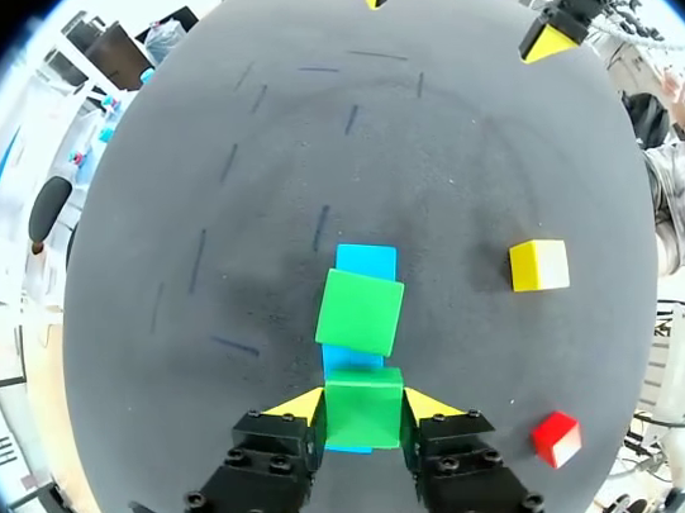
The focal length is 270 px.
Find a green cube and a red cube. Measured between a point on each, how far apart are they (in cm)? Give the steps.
Green cube: pixel (360, 309), depth ≈ 10.6 cm
Red cube: pixel (557, 437), depth ≈ 13.3 cm
Offset in the image plane ≈ 17.4 cm
Depth offset = 13.3 - 10.6 = 2.7 cm
Straight-line distance = √(offset in the image plane² + depth offset²) = √(17.4² + 2.7²) = 17.6 cm
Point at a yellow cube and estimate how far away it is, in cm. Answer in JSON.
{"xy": [537, 260], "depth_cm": 13.5}
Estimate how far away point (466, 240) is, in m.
0.166
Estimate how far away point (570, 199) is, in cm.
17.0
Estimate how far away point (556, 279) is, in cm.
13.5
